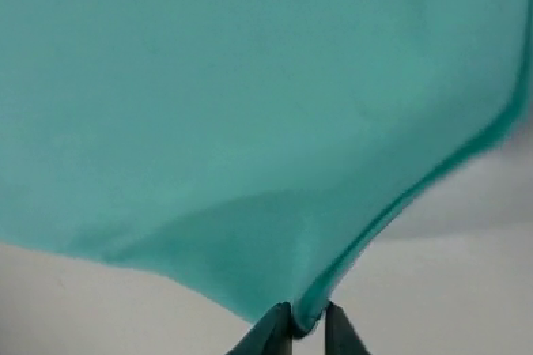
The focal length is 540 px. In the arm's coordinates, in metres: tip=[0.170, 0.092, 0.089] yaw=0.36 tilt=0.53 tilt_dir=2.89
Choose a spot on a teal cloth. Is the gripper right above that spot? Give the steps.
Teal cloth: pixel (204, 106)
Where the gripper would land: (406, 193)
Error right in the picture ≈ -0.091 m
Error up in the picture ≈ 0.023 m
Picture right, in the arm's axes = (cos(yaw), sin(yaw)) = (cos(0.36), sin(0.36)) = (0.936, 0.352)
Picture up, in the arm's axes = (-sin(yaw), cos(yaw)) = (-0.352, 0.936)
Move = error right * picture right + error up * picture up = -0.091 * (0.936, 0.352) + 0.023 * (-0.352, 0.936) = (-0.093, -0.011) m
New position = tip + move = (0.170, 0.092) + (-0.093, -0.011) = (0.077, 0.081) m
Distance to move = sqrt((-0.093)^2 + (-0.011)^2) = 0.094 m
Lined up (within 0.02 m)? 0.094 >= 0.02, so no
